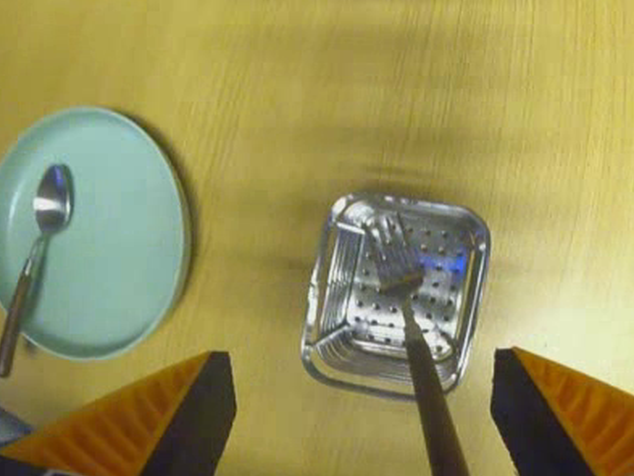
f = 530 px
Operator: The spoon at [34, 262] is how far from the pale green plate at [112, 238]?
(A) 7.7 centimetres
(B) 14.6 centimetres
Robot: A
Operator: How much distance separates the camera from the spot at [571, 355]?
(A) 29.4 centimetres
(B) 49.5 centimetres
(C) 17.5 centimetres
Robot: A
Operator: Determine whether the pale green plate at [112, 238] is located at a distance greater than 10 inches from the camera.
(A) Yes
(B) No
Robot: A
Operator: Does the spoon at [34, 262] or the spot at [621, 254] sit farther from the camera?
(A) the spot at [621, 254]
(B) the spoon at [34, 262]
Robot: B
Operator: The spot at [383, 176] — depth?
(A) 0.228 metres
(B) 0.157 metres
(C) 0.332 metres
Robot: C
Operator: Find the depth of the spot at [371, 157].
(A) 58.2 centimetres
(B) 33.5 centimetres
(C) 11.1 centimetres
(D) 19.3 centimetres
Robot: B
